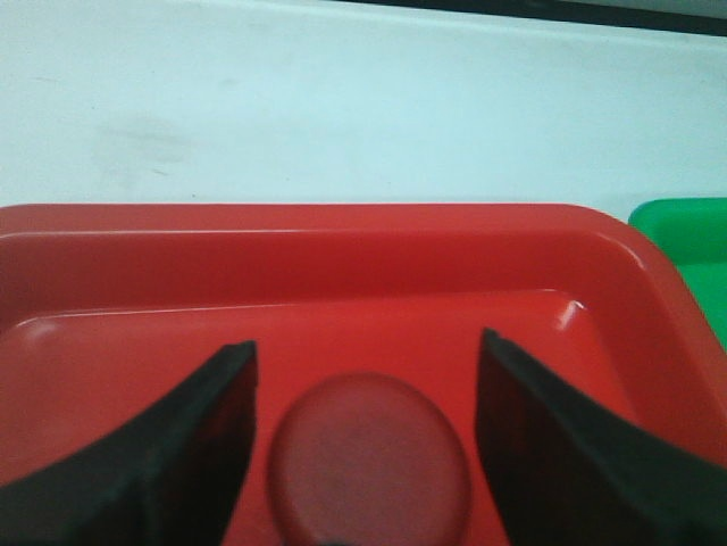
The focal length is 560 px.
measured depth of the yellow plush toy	Yellow plush toy not found.
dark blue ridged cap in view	N.
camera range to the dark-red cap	0.11 meters.
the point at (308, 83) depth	0.29 meters.
